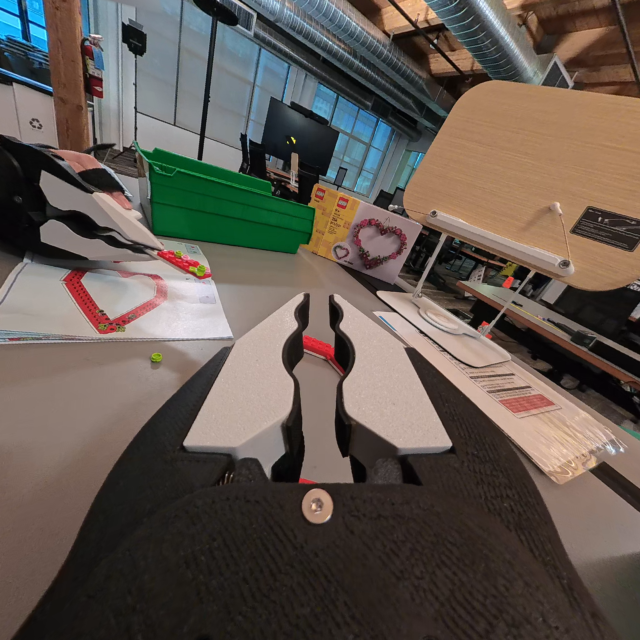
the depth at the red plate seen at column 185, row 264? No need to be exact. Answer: The camera sees the red plate seen at column 185, row 264 at a depth of 24cm.
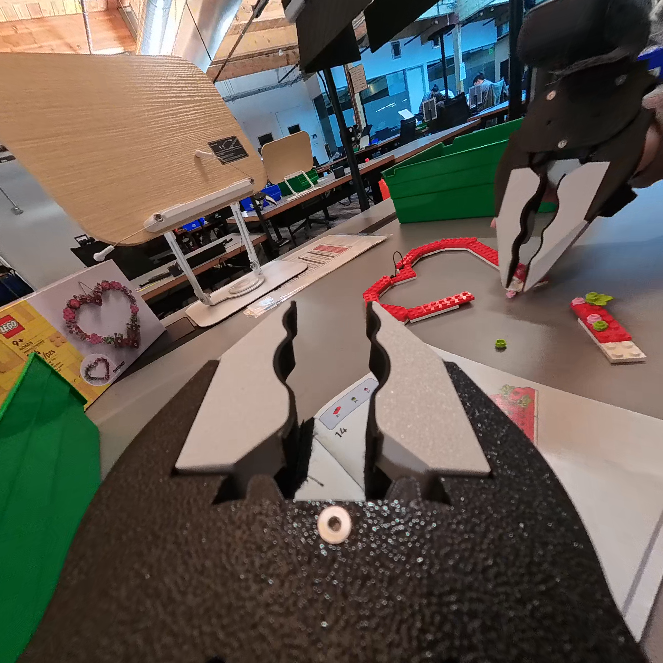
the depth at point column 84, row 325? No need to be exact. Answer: The camera sees point column 84, row 325 at a depth of 38cm.
